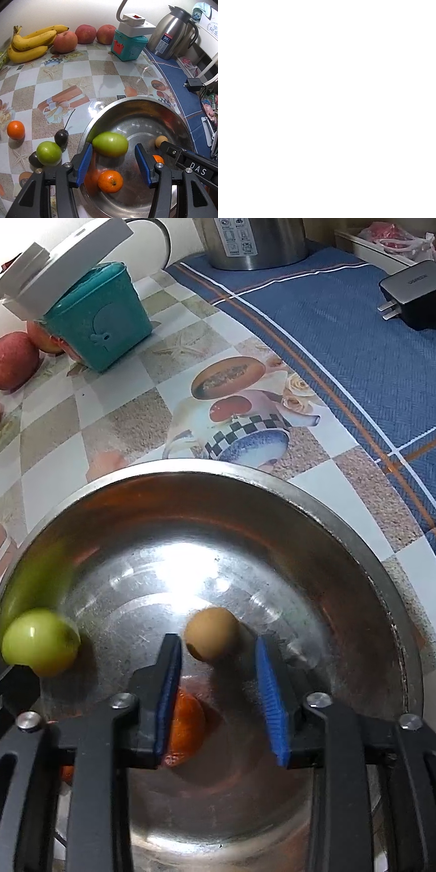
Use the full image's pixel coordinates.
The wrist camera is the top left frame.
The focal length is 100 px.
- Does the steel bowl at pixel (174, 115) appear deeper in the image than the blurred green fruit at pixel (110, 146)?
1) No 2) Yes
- 2) Yes
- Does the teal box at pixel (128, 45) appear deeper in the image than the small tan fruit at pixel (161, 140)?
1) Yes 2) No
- 1) Yes
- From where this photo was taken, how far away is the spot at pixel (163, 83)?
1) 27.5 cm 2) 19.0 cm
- 1) 27.5 cm
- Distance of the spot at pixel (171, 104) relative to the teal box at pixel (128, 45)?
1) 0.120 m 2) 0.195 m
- 2) 0.195 m
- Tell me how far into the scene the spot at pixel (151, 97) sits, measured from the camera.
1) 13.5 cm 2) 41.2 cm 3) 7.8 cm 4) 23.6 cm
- 4) 23.6 cm
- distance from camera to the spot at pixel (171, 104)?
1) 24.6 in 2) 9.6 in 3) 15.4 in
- 2) 9.6 in
